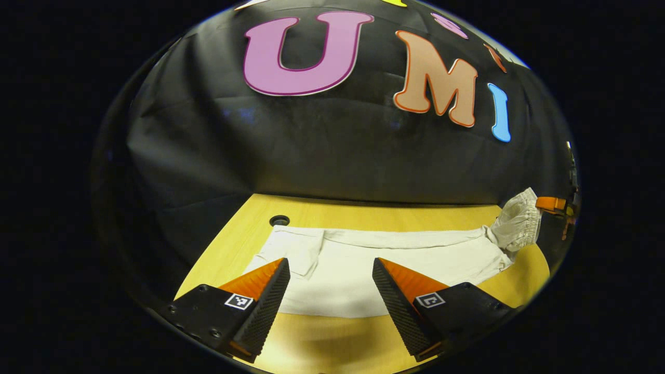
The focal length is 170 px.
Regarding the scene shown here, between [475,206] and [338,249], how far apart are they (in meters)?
0.57

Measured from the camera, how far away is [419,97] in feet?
0.97

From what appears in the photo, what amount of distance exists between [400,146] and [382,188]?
138 mm

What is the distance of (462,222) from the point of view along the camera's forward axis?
1.344 ft

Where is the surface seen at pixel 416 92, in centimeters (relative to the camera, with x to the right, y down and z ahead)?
(19.7, -26.0, 28.8)

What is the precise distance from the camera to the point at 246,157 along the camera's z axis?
397 mm

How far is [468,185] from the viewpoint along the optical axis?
16.82 inches

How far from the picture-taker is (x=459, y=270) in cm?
24.3

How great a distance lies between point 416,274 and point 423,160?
37.0cm

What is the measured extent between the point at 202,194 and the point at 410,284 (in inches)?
21.16

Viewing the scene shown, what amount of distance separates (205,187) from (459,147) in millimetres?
750

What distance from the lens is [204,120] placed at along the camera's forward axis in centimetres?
30.7

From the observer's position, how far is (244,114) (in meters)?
0.33

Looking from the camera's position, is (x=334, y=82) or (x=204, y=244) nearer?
(x=334, y=82)

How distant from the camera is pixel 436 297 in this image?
2.41 inches

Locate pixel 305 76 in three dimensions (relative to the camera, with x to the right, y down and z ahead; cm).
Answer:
(-5.8, -27.7, 27.3)

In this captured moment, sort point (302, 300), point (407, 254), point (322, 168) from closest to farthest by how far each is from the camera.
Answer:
1. point (302, 300)
2. point (407, 254)
3. point (322, 168)

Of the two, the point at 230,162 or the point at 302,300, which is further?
the point at 230,162

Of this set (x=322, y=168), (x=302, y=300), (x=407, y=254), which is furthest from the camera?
(x=322, y=168)

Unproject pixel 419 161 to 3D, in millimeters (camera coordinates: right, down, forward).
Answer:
(225, -85, 387)

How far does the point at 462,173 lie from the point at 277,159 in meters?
0.55

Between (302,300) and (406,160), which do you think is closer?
(302,300)

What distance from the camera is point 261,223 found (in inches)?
15.10
